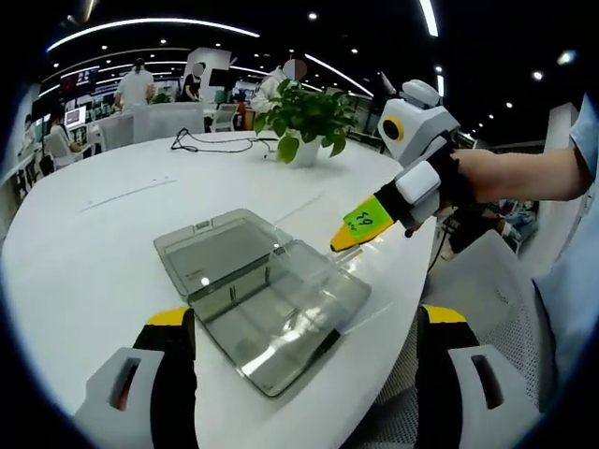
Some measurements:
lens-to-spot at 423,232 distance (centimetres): 46.7
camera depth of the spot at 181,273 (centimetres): 18.4
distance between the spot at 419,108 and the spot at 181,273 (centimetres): 30.1
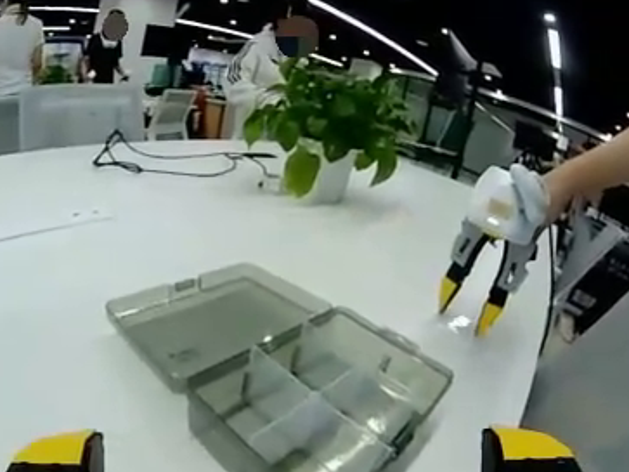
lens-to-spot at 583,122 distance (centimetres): 430.3
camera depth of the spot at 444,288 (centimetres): 41.8
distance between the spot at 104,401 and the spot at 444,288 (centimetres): 37.3
